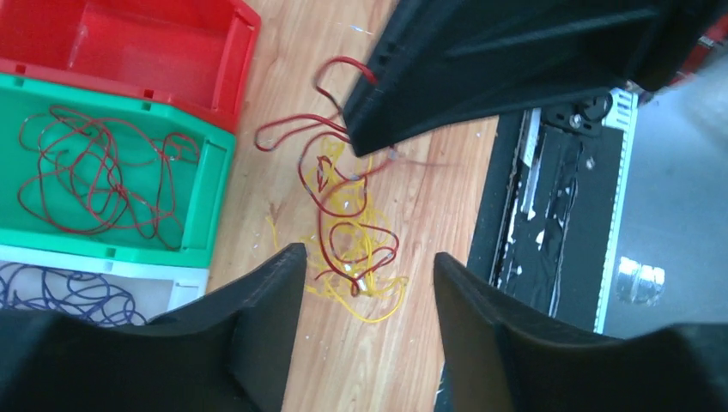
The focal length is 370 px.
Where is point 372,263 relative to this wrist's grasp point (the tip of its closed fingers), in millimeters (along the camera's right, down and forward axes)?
(2, 35, 222)

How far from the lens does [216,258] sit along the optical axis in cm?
34.9

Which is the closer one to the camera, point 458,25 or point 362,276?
point 458,25

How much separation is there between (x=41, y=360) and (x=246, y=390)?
0.05 metres

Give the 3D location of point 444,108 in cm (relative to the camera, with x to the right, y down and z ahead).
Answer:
(2.1, -2.8, 10.4)

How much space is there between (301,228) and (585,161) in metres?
0.33

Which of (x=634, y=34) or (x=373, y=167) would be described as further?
(x=373, y=167)

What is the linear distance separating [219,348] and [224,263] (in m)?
0.30

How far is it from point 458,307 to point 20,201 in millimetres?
380

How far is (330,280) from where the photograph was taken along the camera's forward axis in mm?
363

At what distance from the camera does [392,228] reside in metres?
0.38

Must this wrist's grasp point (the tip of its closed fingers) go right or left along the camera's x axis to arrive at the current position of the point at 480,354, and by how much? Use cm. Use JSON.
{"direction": "right", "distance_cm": 2.5}

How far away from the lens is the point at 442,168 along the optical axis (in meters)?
0.40

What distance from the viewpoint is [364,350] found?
0.36m

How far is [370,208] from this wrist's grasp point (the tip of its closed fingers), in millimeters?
229

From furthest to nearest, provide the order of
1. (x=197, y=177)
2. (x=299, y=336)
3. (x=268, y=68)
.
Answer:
(x=268, y=68)
(x=299, y=336)
(x=197, y=177)

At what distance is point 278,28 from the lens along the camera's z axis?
0.38m

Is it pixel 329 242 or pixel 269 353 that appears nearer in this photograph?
pixel 269 353

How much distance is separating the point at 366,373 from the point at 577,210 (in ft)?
0.94

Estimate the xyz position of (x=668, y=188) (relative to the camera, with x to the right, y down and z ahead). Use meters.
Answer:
(0.352, -0.025, 0.433)

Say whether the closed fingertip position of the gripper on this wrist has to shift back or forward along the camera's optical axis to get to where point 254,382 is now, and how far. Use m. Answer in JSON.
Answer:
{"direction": "back", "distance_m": 0.063}

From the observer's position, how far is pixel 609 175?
42.2cm

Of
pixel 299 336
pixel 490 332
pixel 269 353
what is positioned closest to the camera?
pixel 490 332

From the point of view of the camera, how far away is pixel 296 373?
0.35 metres

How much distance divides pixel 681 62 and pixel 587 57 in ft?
0.07

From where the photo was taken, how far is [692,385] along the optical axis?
0.03m

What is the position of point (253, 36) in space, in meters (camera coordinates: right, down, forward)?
(-0.110, -0.164, 0.348)
